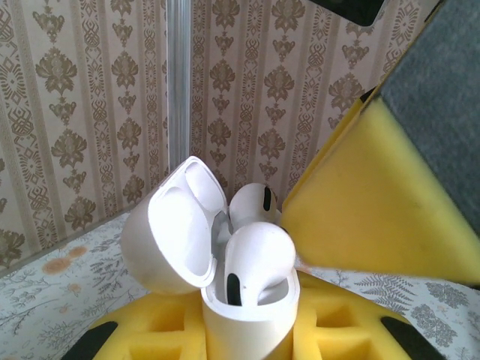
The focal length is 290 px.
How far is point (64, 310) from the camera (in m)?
0.402
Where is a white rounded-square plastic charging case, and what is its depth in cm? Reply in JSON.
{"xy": [172, 244], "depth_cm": 5.5}
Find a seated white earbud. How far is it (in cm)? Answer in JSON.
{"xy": [260, 249], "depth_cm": 6.1}
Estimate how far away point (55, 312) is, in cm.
39.7
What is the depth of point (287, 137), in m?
0.650
